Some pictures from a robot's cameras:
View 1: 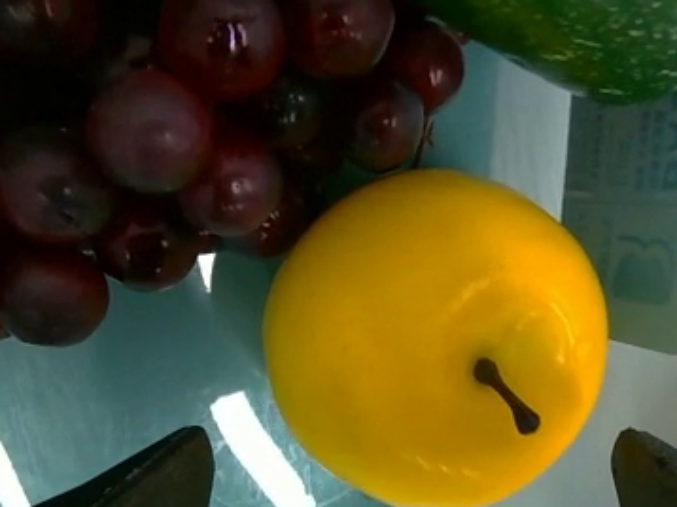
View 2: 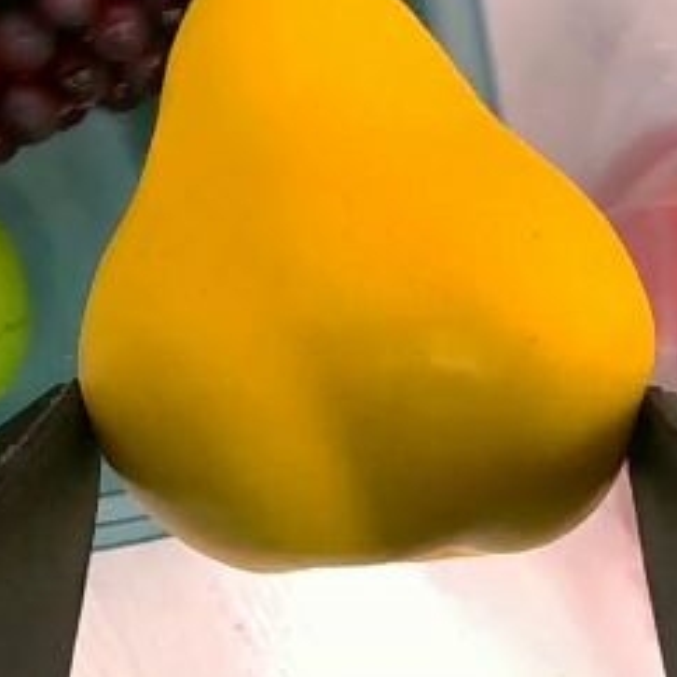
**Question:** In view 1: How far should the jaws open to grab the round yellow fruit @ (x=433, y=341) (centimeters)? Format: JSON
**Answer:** {"answer_cm": 7.5}

